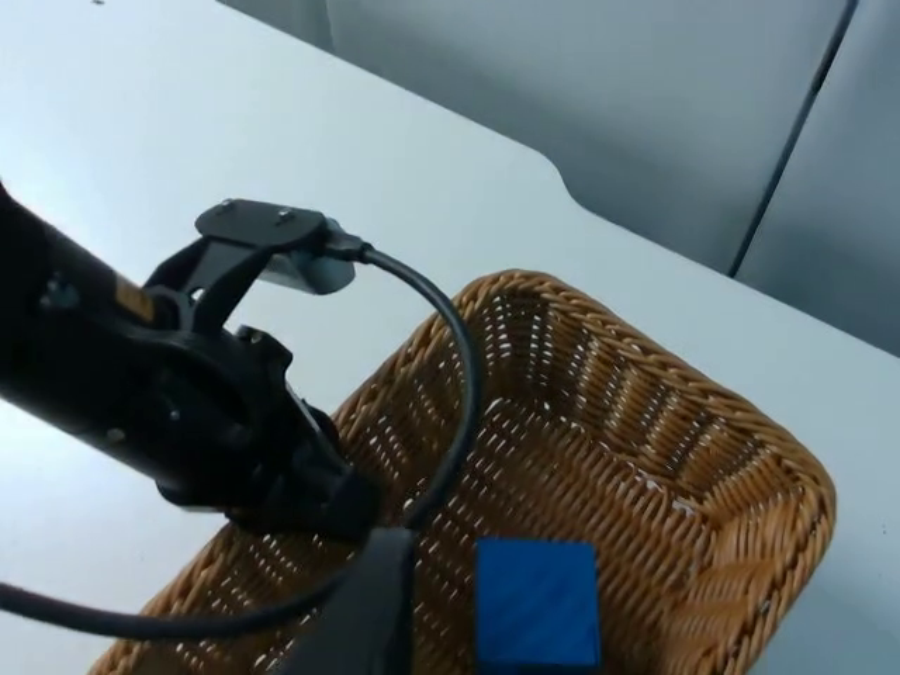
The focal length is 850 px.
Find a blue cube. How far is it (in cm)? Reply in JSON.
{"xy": [536, 587], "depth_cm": 37.3}
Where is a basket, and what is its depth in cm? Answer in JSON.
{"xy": [611, 449], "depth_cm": 46.6}
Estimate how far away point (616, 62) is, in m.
0.538
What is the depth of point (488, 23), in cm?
58.4
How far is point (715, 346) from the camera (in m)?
0.517
